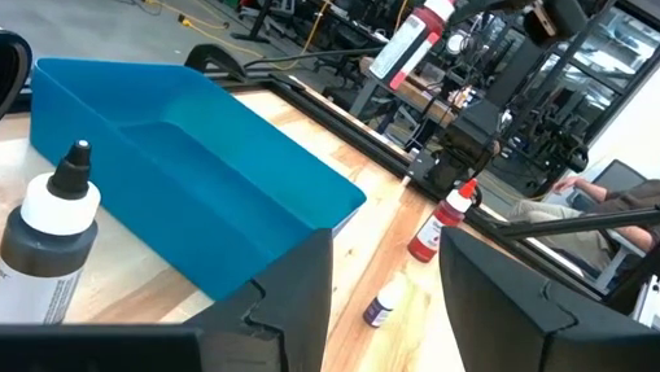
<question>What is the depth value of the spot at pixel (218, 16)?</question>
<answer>407 cm</answer>
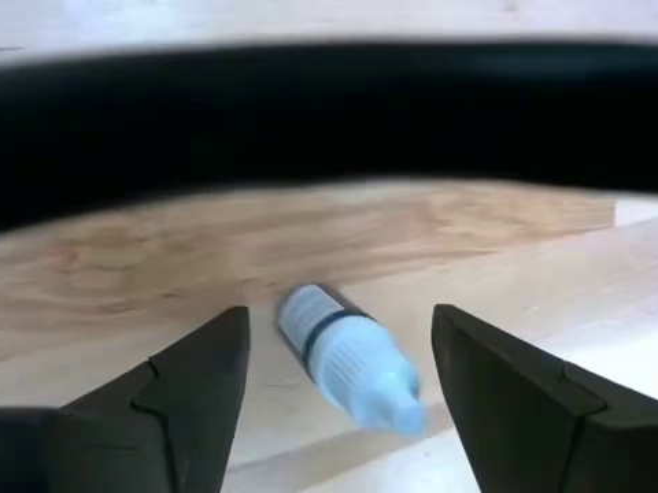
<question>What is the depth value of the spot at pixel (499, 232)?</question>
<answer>13 cm</answer>
